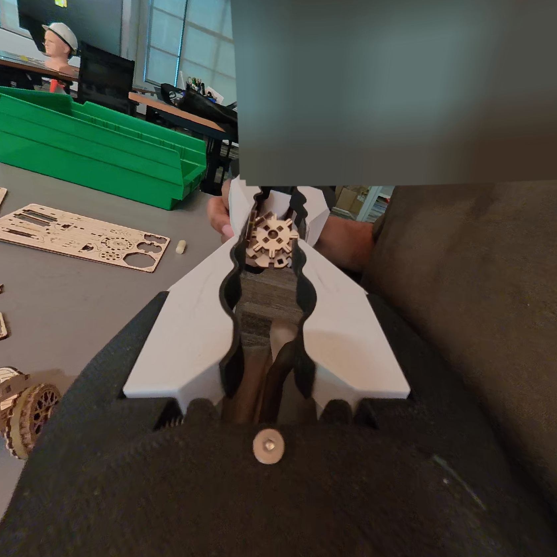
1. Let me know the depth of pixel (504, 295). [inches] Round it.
Roughly 5 in.
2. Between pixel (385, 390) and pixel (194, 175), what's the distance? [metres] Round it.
Roughly 0.53 m.
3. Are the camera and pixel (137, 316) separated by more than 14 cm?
No.
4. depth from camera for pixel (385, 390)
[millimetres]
Roughly 66 mm.
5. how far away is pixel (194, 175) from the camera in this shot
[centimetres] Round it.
Roughly 51 cm.
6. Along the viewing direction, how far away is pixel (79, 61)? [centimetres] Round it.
Roughly 315 cm.
